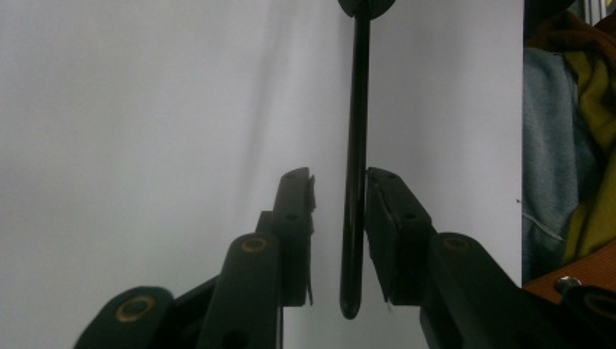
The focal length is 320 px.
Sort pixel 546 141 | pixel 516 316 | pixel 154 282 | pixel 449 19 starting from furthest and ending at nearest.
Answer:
pixel 546 141
pixel 449 19
pixel 154 282
pixel 516 316

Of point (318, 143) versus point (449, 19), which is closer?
point (318, 143)

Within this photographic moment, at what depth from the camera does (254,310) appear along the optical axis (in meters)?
0.053

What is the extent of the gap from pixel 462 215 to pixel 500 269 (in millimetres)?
109

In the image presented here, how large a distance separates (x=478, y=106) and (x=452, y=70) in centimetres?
2.5

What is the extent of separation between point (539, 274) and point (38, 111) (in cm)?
32.7

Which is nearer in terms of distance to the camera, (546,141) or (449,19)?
(449,19)

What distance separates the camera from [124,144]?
0.147m

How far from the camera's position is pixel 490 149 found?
6.80 inches

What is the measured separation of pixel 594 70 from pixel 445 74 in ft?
0.617

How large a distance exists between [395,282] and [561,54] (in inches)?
13.89

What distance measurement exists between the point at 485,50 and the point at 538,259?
0.163 m

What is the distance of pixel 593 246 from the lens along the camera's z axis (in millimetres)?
203

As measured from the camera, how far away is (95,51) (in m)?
0.153

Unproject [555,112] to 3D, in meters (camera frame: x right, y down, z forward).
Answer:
(0.198, -0.049, 0.248)

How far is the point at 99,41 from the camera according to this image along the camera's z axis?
15.4 centimetres

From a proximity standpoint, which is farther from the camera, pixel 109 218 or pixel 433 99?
pixel 433 99

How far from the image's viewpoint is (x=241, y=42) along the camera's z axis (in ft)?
0.541

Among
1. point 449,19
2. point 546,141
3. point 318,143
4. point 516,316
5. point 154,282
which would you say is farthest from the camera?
point 546,141

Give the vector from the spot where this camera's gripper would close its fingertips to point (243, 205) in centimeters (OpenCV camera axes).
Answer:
(-4.1, 0.8, 3.7)

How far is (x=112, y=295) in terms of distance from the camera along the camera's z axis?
13.4 centimetres

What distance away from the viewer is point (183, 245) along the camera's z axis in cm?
14.2

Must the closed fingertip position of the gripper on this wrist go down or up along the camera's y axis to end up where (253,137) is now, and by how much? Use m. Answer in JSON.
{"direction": "up", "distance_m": 0.025}

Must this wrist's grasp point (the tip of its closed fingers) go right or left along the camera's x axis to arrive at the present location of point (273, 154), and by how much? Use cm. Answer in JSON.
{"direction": "left", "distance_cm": 2.7}

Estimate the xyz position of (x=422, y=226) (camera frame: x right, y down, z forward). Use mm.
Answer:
(27, 13, 75)

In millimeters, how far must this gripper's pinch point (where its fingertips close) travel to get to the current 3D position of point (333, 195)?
44

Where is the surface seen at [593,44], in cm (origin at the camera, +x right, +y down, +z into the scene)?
(25.7, -11.6, 28.1)
